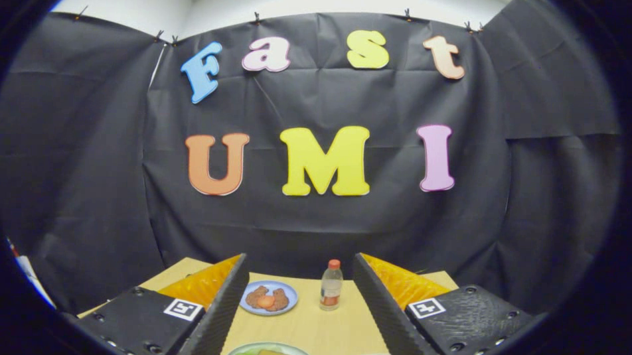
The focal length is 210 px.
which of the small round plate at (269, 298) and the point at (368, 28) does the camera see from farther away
The point at (368, 28).
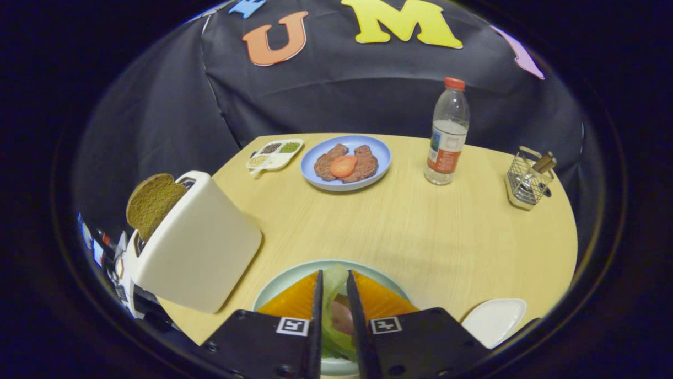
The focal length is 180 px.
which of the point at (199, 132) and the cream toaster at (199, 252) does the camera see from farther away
The point at (199, 132).
